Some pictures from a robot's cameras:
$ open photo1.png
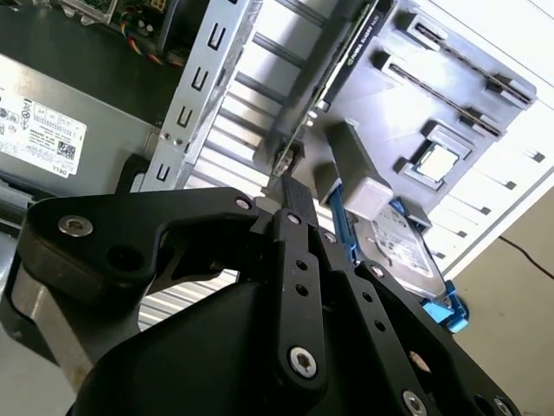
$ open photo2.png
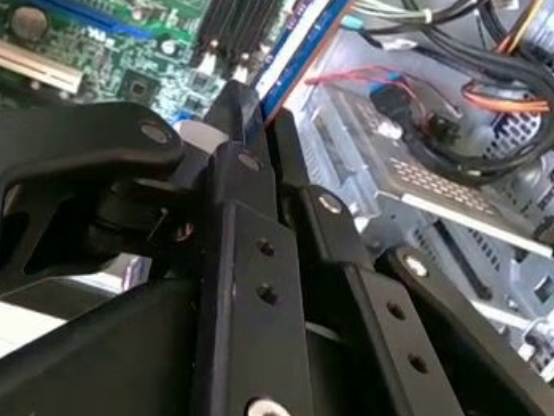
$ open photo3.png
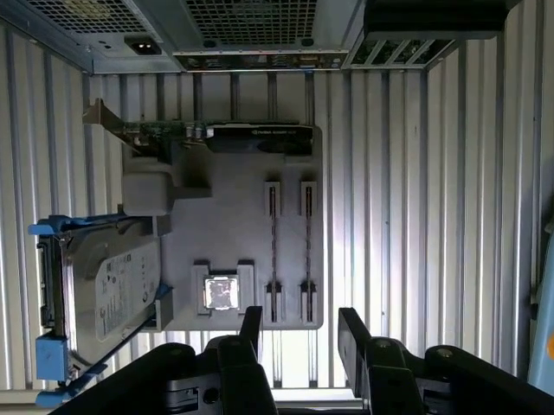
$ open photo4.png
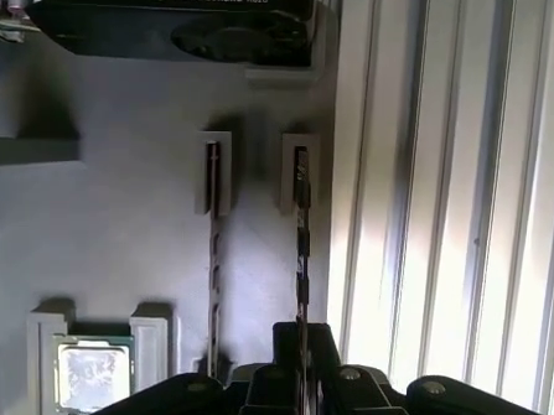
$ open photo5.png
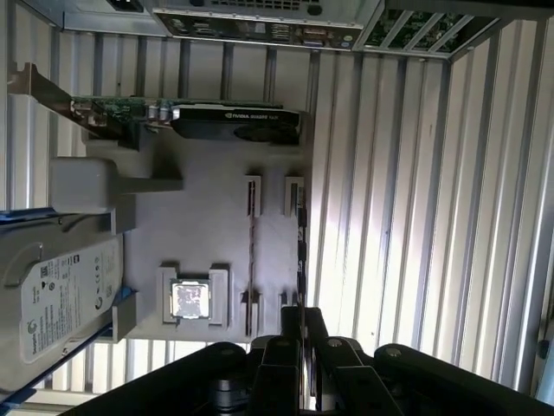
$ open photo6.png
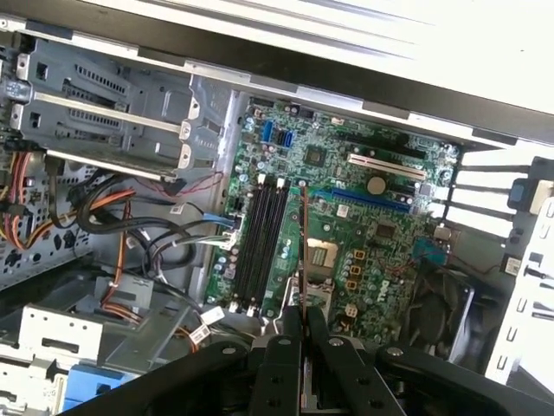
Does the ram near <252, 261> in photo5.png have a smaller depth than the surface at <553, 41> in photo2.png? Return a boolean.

True

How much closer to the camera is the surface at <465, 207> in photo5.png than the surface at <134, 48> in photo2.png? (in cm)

5.3cm

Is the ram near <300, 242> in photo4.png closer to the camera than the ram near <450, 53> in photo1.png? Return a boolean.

True

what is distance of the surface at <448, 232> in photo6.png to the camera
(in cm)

About 36.5cm

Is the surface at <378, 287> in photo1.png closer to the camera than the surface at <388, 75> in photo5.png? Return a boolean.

True

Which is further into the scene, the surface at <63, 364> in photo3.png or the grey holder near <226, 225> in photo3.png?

The grey holder near <226, 225> in photo3.png

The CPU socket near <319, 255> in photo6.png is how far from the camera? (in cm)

About 39.4cm

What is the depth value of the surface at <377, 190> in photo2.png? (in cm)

About 29.4cm

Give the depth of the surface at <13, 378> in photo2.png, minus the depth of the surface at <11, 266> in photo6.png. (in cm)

-22.5cm

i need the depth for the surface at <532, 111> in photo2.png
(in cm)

About 36.5cm

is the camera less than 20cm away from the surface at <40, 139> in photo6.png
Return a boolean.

False

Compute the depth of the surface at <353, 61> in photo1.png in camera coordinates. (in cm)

About 25.3cm

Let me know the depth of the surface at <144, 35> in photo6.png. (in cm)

About 21.8cm

